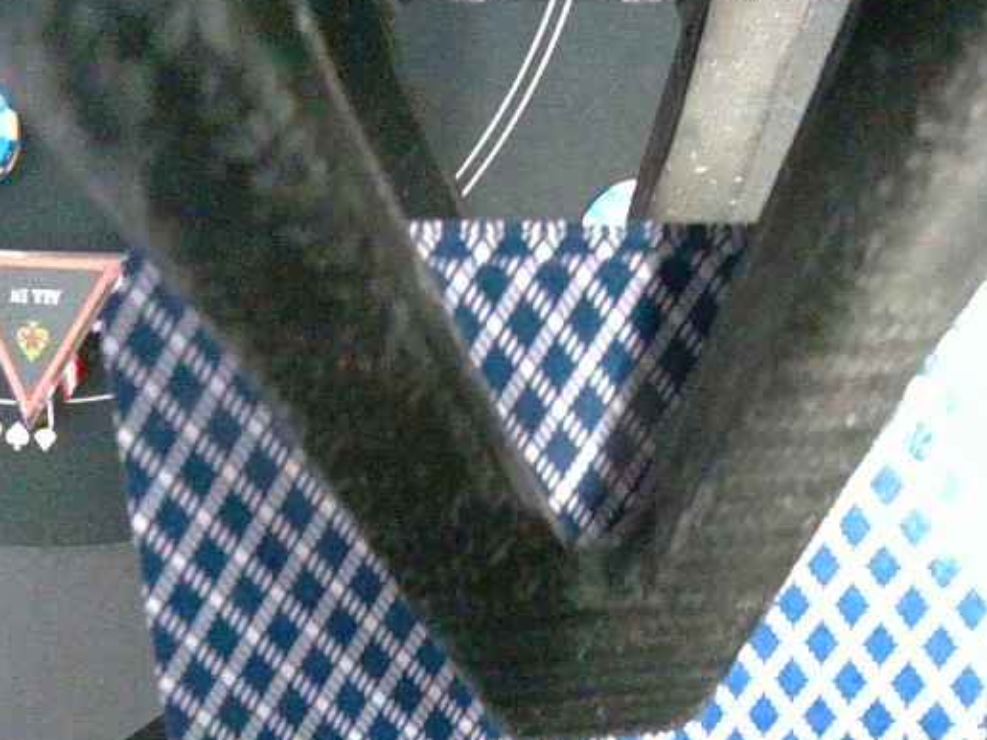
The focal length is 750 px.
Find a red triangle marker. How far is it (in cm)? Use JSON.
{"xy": [35, 300], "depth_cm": 24.8}
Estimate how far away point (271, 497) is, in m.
0.055
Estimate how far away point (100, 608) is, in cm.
25.9
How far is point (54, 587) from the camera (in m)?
0.260
